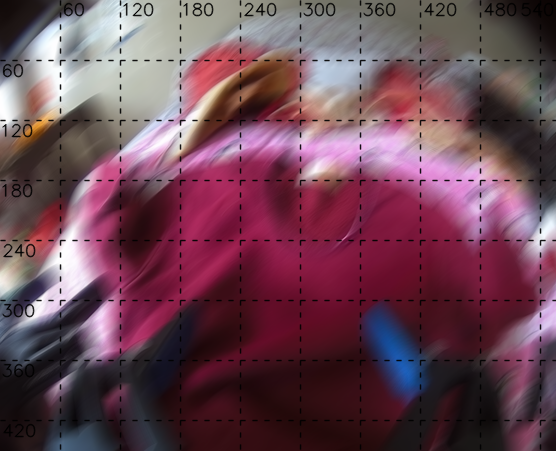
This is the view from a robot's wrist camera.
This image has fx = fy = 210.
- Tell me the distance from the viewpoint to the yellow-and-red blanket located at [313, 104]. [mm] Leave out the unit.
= 273
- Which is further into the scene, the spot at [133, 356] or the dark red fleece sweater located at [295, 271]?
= dark red fleece sweater located at [295, 271]
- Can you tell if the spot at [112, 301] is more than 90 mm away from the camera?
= Yes.
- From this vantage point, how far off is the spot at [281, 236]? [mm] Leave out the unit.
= 210
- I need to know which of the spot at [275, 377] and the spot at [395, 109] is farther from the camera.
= spot at [395, 109]
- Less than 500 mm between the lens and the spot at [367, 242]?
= Yes.
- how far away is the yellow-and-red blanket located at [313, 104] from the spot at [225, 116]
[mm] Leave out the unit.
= 135
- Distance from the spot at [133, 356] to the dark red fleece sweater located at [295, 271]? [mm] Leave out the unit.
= 152
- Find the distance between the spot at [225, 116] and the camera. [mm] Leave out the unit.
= 276
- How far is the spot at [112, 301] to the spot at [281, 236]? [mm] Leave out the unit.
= 203
